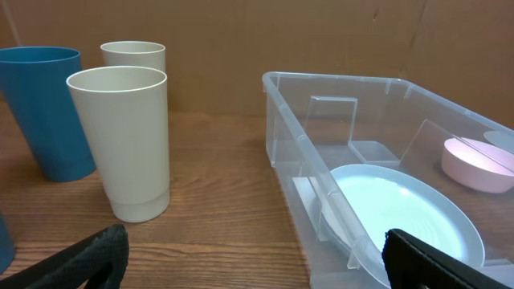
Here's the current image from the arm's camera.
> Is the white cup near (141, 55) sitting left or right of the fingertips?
Left
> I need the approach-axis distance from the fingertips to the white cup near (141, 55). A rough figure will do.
31 cm
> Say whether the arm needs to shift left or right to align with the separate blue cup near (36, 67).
Left
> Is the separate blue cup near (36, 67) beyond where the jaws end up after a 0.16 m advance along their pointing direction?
Yes
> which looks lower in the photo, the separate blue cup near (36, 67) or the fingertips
The fingertips
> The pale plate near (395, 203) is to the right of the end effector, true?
Yes
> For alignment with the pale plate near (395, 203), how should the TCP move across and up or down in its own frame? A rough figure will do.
18 cm right, 15 cm down
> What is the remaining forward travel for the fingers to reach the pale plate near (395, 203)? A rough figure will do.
21 cm
